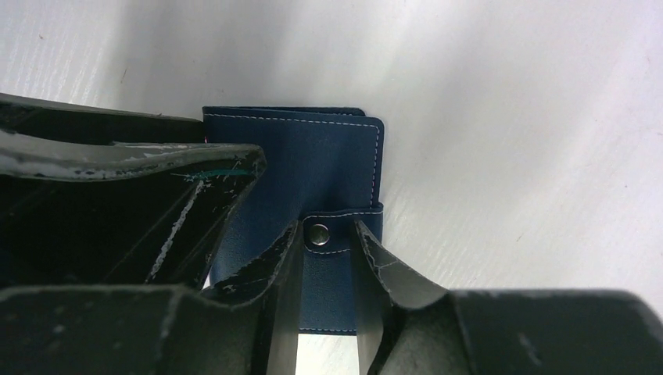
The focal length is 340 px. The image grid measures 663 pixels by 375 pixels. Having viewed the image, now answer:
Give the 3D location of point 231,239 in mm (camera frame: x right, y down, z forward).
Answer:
(-46, 24, 159)

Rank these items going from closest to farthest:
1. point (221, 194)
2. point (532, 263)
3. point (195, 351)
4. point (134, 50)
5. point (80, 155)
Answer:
point (195, 351)
point (80, 155)
point (221, 194)
point (134, 50)
point (532, 263)

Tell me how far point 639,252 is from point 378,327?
180mm

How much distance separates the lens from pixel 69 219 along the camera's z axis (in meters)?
0.07

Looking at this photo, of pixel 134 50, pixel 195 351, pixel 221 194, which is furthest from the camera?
pixel 134 50

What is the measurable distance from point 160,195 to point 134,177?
0.01 meters

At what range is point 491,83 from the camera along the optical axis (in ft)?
0.50

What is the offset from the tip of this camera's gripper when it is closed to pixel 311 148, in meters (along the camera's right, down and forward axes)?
(-0.007, -0.035, 0.001)

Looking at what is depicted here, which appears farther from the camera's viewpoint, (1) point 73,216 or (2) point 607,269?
(2) point 607,269

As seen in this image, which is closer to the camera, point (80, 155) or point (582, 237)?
point (80, 155)

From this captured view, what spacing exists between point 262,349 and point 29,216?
52mm

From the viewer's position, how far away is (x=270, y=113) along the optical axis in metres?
0.15

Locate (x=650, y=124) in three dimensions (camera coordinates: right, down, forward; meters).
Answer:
(0.149, -0.030, 0.156)

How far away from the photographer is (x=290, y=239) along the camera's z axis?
0.379 feet

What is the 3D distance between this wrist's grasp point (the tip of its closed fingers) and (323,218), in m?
0.006

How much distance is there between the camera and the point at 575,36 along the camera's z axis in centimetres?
14.8

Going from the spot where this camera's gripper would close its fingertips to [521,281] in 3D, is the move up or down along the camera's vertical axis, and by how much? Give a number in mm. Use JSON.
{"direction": "down", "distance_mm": 31}

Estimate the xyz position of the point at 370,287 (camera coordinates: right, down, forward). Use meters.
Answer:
(0.010, 0.024, 0.082)

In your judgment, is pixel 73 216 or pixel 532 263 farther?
pixel 532 263

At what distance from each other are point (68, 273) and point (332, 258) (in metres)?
0.10

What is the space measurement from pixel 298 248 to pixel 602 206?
15.2 cm

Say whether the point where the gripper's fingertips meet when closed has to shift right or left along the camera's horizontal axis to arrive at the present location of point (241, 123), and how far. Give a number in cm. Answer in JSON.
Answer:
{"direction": "left", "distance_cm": 3.7}

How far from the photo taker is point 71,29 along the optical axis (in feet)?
0.48

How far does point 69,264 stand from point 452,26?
160 millimetres

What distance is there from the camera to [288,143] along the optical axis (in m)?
0.15

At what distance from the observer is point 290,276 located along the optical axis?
0.321 ft

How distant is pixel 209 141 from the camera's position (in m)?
0.15
